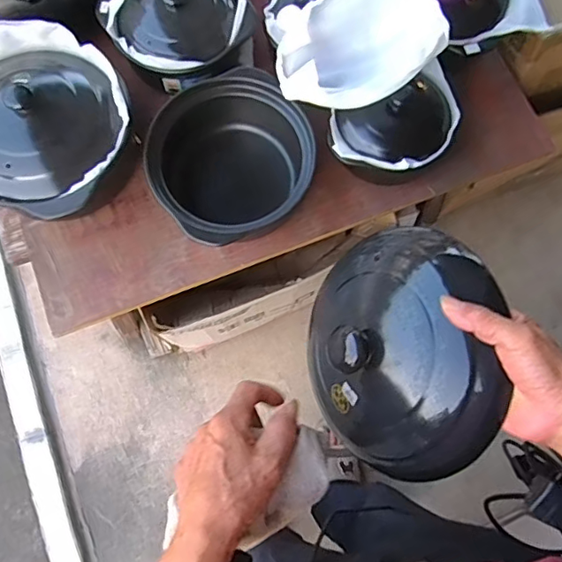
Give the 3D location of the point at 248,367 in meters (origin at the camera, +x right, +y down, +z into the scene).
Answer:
(-0.081, 0.216, 1.372)

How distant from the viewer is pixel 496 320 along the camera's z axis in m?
0.42

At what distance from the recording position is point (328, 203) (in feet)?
2.97

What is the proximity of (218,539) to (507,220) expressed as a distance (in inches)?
47.77

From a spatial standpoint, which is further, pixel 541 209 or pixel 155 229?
pixel 541 209

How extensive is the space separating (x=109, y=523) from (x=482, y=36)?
1262mm

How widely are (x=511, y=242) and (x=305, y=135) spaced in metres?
0.79

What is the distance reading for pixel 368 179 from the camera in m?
0.91

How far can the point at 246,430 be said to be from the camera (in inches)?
17.29

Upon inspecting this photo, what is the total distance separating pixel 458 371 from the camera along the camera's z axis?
45.5 cm

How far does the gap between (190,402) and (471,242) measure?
82.5 centimetres

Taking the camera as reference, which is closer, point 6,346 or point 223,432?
point 223,432

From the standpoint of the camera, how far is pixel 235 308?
0.99m

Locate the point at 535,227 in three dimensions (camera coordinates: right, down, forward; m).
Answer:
(0.653, -0.138, 1.397)

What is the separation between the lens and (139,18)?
0.86 m

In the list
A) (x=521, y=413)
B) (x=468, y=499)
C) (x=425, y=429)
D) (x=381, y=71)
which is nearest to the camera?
(x=521, y=413)

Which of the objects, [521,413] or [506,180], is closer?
[521,413]

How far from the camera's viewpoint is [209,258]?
881 mm

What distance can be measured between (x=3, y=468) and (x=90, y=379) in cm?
27.4

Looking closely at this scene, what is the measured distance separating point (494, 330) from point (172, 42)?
72.8 centimetres

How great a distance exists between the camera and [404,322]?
48.1 cm

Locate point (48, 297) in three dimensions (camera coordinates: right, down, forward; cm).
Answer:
(-37.7, 2.6, 87.7)

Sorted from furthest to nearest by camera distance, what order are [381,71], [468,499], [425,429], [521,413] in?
[468,499], [381,71], [425,429], [521,413]
